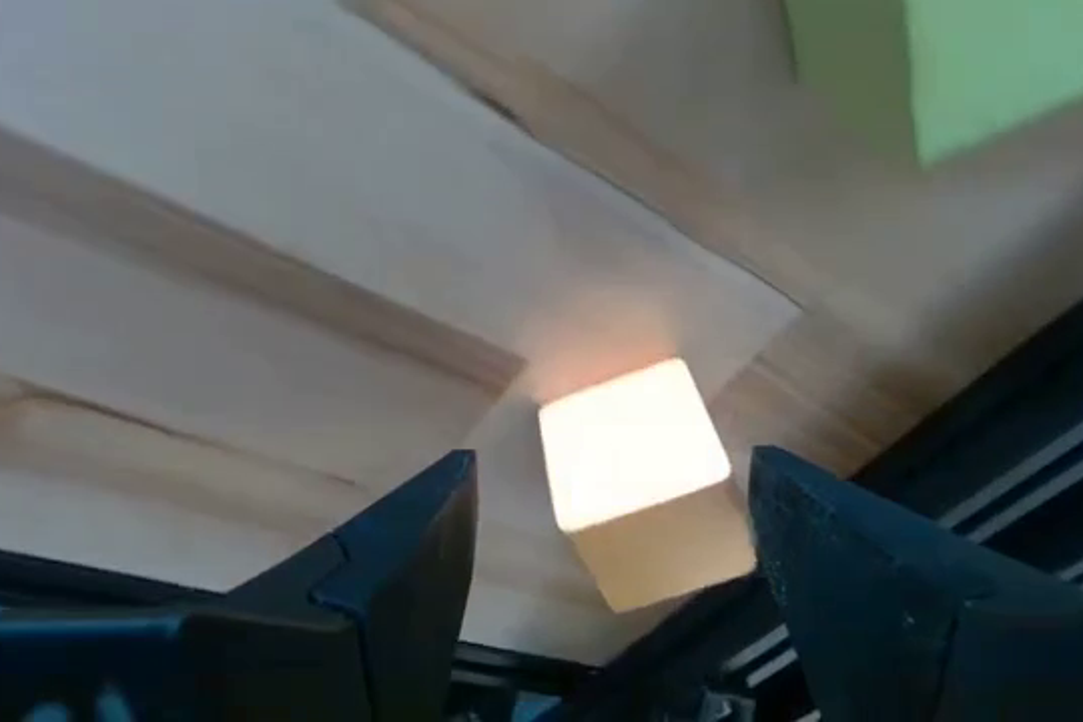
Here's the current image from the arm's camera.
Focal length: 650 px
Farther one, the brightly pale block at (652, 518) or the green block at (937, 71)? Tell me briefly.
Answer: The brightly pale block, by depth.
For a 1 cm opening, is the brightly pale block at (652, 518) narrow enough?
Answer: no
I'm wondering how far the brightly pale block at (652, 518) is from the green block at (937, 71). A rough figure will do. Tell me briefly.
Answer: Looks like 7 cm.
